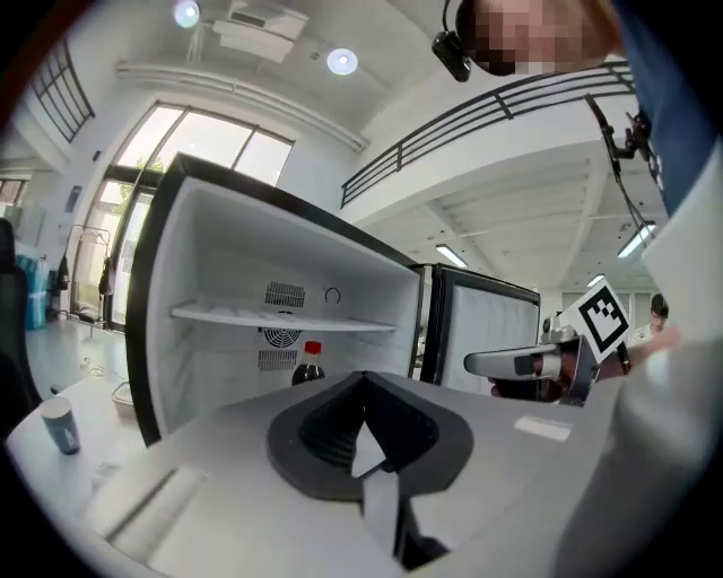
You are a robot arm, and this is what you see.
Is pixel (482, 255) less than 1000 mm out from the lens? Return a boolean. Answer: false
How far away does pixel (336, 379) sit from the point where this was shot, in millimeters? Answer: 92 mm
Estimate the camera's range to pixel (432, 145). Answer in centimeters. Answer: 172.6 cm
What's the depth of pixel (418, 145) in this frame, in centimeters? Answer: 200.2 cm
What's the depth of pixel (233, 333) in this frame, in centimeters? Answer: 28.3 cm
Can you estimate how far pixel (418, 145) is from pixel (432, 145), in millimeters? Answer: 384 mm
